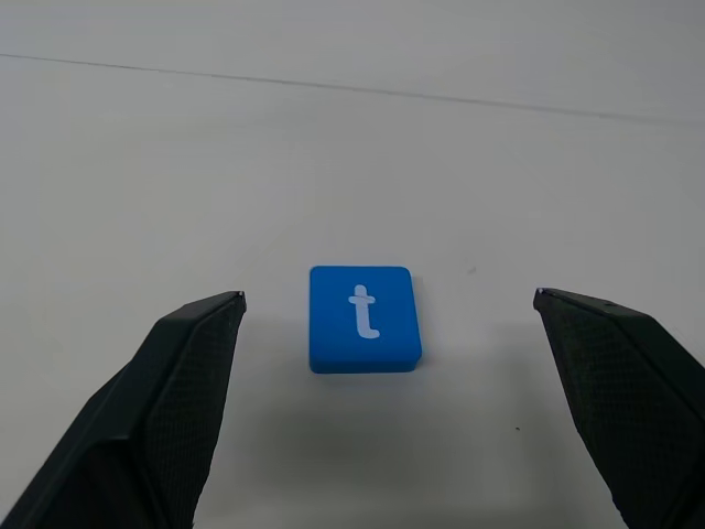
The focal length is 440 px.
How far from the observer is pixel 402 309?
122 millimetres

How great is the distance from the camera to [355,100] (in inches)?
8.07

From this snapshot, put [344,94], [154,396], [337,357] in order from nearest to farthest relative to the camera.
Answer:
1. [154,396]
2. [337,357]
3. [344,94]

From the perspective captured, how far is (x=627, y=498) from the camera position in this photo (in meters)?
0.069

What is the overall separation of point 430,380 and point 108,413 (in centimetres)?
8.6

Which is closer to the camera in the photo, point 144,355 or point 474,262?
point 144,355

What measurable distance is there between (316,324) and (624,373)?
0.070 meters

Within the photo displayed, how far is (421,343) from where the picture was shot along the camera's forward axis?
0.117 m

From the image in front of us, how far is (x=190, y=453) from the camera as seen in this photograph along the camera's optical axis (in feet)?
0.229

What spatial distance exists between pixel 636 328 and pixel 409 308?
2.32 inches

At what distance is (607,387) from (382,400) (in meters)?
0.058

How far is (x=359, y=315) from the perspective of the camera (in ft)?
0.391

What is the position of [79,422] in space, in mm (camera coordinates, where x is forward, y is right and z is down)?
(58, -36, 21)

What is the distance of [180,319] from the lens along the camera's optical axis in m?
0.076

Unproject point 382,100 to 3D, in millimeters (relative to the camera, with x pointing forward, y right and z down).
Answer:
(207, 17, -78)

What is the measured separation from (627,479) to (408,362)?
5.5 centimetres

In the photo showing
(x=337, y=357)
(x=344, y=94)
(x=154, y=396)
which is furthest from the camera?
(x=344, y=94)

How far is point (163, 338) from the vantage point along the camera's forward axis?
7.1 cm

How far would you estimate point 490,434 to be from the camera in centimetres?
11.2

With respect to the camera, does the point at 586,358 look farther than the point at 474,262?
No

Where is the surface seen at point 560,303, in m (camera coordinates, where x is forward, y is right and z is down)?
(0.092, 0.045, 0.008)

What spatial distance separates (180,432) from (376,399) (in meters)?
0.063

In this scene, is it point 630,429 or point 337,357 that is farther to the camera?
point 337,357
